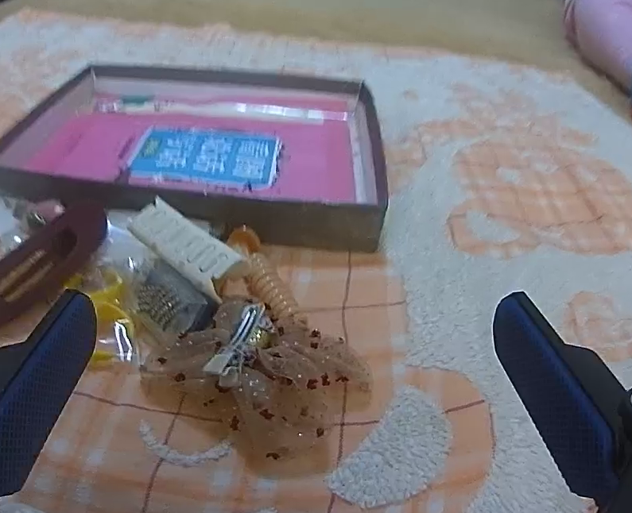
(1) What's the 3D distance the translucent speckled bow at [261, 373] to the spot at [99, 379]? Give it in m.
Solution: The distance separating the translucent speckled bow at [261, 373] and the spot at [99, 379] is roughly 0.086 m.
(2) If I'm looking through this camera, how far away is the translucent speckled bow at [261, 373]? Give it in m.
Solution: Looking through the camera, the translucent speckled bow at [261, 373] is about 0.203 m away.
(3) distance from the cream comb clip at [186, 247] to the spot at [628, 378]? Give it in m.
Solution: The straight-line distance between the cream comb clip at [186, 247] and the spot at [628, 378] is 0.264 m.
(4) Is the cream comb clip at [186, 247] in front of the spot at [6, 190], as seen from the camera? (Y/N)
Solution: Y.
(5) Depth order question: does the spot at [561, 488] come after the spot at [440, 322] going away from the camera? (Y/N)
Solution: N.
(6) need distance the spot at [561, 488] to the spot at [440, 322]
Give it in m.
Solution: Straight-line distance, the spot at [561, 488] to the spot at [440, 322]: 0.120 m.
